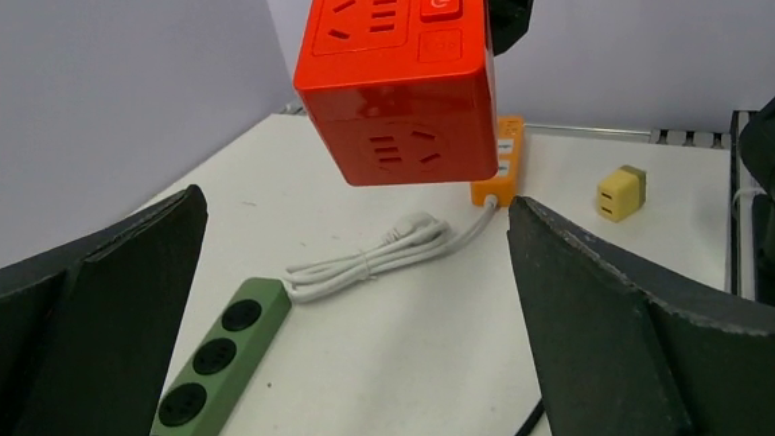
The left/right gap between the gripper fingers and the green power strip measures 13 cm left.
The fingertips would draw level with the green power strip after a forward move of 2 cm.
